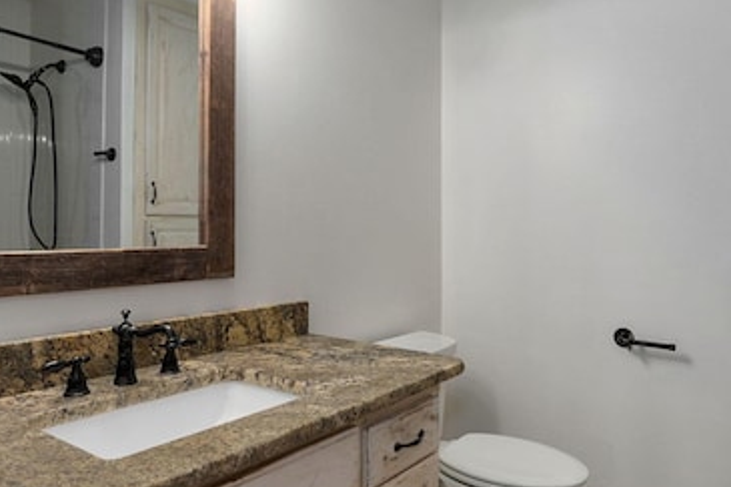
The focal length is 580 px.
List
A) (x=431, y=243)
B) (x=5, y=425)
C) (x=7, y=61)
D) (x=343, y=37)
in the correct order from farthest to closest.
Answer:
1. (x=431, y=243)
2. (x=343, y=37)
3. (x=7, y=61)
4. (x=5, y=425)

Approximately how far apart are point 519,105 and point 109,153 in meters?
1.59

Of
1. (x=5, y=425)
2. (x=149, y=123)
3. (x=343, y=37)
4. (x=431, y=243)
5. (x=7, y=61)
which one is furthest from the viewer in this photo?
(x=431, y=243)

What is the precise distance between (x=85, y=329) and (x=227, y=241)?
0.43 meters

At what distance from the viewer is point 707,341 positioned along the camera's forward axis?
6.36 ft

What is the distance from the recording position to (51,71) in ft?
4.37

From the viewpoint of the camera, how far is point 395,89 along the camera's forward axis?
7.52 ft

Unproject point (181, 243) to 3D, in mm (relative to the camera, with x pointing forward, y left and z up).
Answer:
(1577, 481, 2)

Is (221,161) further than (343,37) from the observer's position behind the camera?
No

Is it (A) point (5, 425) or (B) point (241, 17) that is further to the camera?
(B) point (241, 17)

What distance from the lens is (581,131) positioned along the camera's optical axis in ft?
7.20

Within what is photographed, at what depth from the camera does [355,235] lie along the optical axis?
2.11 meters

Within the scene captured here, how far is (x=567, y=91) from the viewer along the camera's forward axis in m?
2.22

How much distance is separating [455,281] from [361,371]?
1254 mm

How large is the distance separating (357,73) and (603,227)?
1096mm

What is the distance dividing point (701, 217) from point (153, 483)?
189 cm

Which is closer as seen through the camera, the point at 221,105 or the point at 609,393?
the point at 221,105

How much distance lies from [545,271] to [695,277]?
553 mm

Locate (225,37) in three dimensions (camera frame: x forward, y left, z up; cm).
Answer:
(164, 39, 58)

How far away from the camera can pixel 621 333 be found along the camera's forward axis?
2.10 meters

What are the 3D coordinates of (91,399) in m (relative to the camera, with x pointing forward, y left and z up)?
(1.21, 0.54, -0.31)

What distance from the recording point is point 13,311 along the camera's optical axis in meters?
1.28

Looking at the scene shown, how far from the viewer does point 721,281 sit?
1.91m
